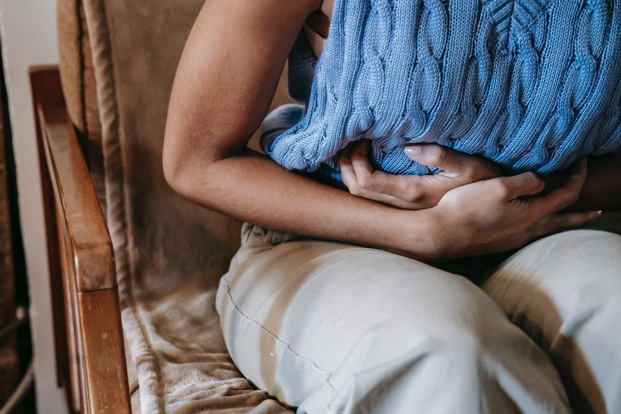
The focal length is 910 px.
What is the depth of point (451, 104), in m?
0.883
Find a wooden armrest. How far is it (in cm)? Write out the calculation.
Location: (73, 189)
Endpoints: (38, 68), (101, 287)
Apparent size = √((101 − 38)² + (287 − 68)²) = 228 px
True size ≈ 24.0 cm
Depth = focal length × true size / apparent size = 910 × 24.0 / 228 = 95.8 cm
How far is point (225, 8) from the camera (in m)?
0.915
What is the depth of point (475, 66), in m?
0.882
